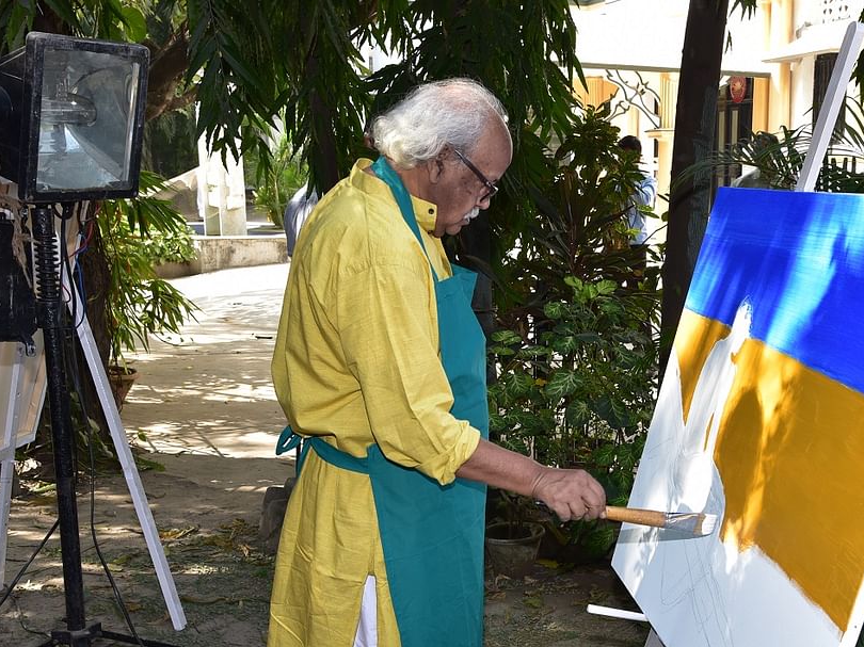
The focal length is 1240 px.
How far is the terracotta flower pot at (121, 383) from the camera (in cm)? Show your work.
Endpoints: (121, 365), (121, 407)
Physical span ~ 23.4 cm
Span in the image = 407 - 365 = 42 px
Depth = focal length * physical span / span in the image = 1240 * 23.4 / 42 = 690.9 cm
